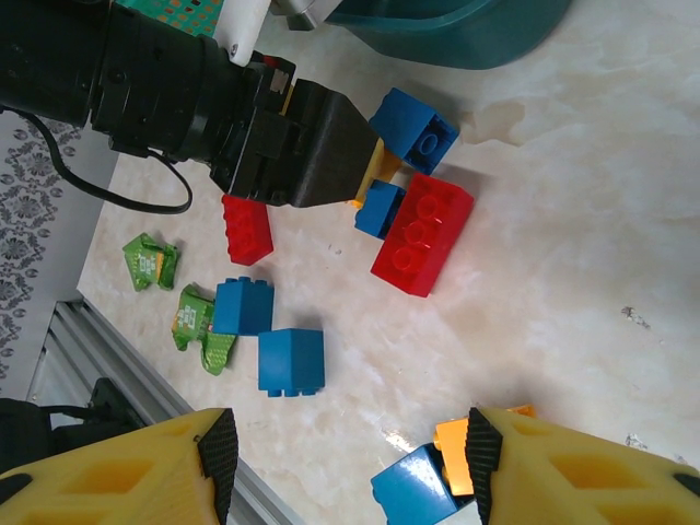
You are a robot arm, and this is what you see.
> Of the blue lego at pixel column 409, row 491 and the point at column 118, row 191, which has the smaller depth?
the blue lego at pixel column 409, row 491
> Quick one: the point at column 440, row 237 nearer the lens than the point at column 184, row 298?
yes
> Tell me the distance from the viewpoint to the point at column 396, row 441. In mm, please.
251 mm
> From where this photo was taken, how far away is the point at column 183, row 138? In mm, please.
196 mm
